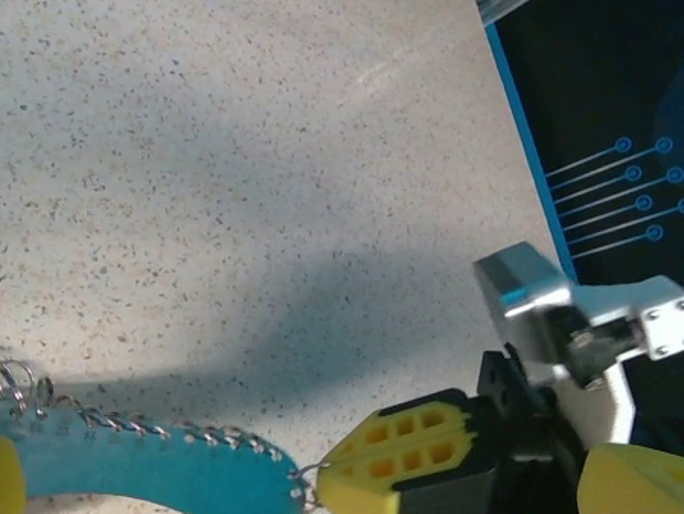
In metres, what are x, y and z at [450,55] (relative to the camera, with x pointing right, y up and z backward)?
(0.119, 0.223, -0.668)

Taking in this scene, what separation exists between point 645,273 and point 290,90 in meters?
0.496

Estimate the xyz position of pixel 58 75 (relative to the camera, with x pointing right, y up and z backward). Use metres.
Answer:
(-0.149, 0.096, -0.300)

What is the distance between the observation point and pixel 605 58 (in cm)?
74.4

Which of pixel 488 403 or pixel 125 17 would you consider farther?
pixel 125 17

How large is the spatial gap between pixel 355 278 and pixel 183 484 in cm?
21.0

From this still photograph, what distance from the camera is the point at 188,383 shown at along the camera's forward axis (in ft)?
0.991

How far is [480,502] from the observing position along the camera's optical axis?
0.714 ft

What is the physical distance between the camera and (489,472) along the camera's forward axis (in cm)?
21.4

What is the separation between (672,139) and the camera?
696mm

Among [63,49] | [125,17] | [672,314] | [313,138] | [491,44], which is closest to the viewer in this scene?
[672,314]

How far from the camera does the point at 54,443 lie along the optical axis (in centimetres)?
23.2

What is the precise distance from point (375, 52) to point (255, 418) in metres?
0.366

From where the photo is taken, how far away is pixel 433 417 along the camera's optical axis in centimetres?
25.1

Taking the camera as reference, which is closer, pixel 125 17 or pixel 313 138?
pixel 125 17

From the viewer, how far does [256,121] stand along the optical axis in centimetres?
40.2

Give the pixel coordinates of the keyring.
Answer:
(131, 479)

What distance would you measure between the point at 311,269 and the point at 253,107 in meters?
0.118
